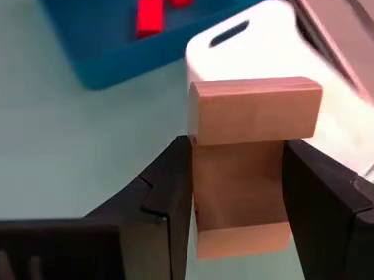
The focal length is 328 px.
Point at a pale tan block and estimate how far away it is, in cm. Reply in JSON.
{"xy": [243, 137], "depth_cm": 9.4}
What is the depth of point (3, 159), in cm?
30.3
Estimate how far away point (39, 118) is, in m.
0.33
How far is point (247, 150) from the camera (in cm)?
10.2
